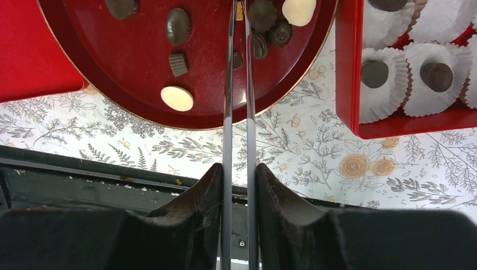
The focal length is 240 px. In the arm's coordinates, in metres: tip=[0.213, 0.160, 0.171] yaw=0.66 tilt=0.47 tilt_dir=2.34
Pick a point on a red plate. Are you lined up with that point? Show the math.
Red plate: pixel (116, 50)
Where the gripper would land: (248, 100)
Offset right in the image: about -0.154 m
Offset up in the image: about 0.060 m
Image right, in the arm's axes = (cos(yaw), sin(yaw)) = (cos(0.66), sin(0.66)) = (0.790, 0.613)
Image up, in the arm's axes = (-sin(yaw), cos(yaw)) = (-0.613, 0.790)
Move = offset right * image right + offset up * image up = -0.154 * (0.790, 0.613) + 0.060 * (-0.613, 0.790) = (-0.158, -0.047) m
Goal = tip + move = (0.213, 0.160) + (-0.158, -0.047) = (0.055, 0.113) m
Length of the move = sqrt((-0.158)^2 + (-0.047)^2) = 0.165 m
Lined up (within 0.02 m)? 0.165 >= 0.02, so no
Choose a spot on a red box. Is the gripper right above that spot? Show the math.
Red box: pixel (458, 117)
Where the gripper would land: (248, 100)
Offset right in the image: about 0.232 m
Offset up in the image: about -0.011 m
Image right, in the arm's axes = (cos(yaw), sin(yaw)) = (cos(0.66), sin(0.66)) = (0.790, 0.613)
Image up, in the arm's axes = (-sin(yaw), cos(yaw)) = (-0.613, 0.790)
Move = offset right * image right + offset up * image up = 0.232 * (0.790, 0.613) + (-0.011) * (-0.613, 0.790) = (0.190, 0.134) m
Goal = tip + move = (0.213, 0.160) + (0.190, 0.134) = (0.403, 0.294) m
Length of the move = sqrt(0.190^2 + 0.134^2) = 0.232 m
Lined up (within 0.02 m)? 0.232 >= 0.02, so no
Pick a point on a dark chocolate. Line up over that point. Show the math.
Dark chocolate: pixel (436, 71)
Where the gripper would land: (248, 100)
Offset right in the image: about 0.202 m
Offset up in the image: about 0.037 m
Image right, in the arm's axes = (cos(yaw), sin(yaw)) = (cos(0.66), sin(0.66)) = (0.790, 0.613)
Image up, in the arm's axes = (-sin(yaw), cos(yaw)) = (-0.613, 0.790)
Move = offset right * image right + offset up * image up = 0.202 * (0.790, 0.613) + 0.037 * (-0.613, 0.790) = (0.137, 0.153) m
Goal = tip + move = (0.213, 0.160) + (0.137, 0.153) = (0.350, 0.313) m
Length of the move = sqrt(0.137^2 + 0.153^2) = 0.205 m
Lined up to begin with (within 0.02 m)? 0.205 >= 0.02, so no
